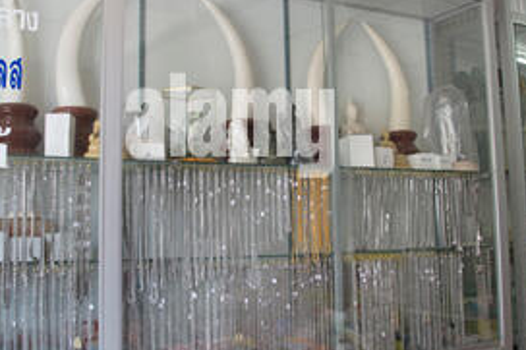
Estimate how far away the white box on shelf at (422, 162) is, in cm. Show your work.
Edge pixels: (407, 160), (441, 161)
True size ≈ 14.2 cm
Apparent size = √((441 − 407)² + (161 − 160)²) = 34 px
Focal length ≈ 580 px
Distance = focal length × true size ÷ apparent size = 580 × 14.2 ÷ 34 = 242.2 cm
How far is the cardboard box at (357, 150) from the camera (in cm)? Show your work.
Edge pixels: (338, 151), (374, 151)
True size ≈ 14.1 cm
Apparent size = 374 − 338 = 36 px
Distance = focal length × true size ÷ apparent size = 580 × 14.1 ÷ 36 = 227.2 cm
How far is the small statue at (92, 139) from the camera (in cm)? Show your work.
Edge pixels: (99, 120), (88, 158)
True size ≈ 12.0 cm
Apparent size = √((99 − 88)² + (158 − 120)²) = 40 px
Distance = focal length × true size ÷ apparent size = 580 × 12.0 ÷ 40 = 174.0 cm
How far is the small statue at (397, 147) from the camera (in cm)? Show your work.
Edge pixels: (398, 129), (398, 168)
True size ≈ 16.1 cm
Apparent size = 168 − 129 = 39 px
Distance = focal length × true size ÷ apparent size = 580 × 16.1 ÷ 39 = 239.4 cm
